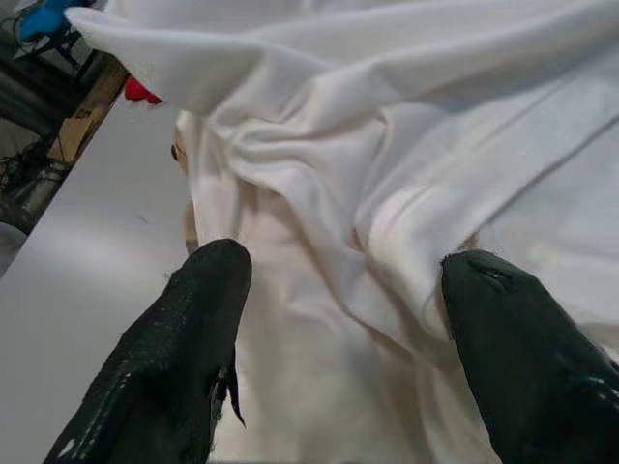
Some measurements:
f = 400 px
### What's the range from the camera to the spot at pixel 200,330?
Looks like 6.7 centimetres.

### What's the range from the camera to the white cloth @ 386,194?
Looks like 11.2 centimetres.

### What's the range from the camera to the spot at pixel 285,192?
Looks like 11.0 centimetres.

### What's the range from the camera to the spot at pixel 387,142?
Looks like 11.2 centimetres.

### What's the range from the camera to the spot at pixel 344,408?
Looks like 11.1 centimetres.

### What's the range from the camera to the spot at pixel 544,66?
Looks like 10.9 centimetres.

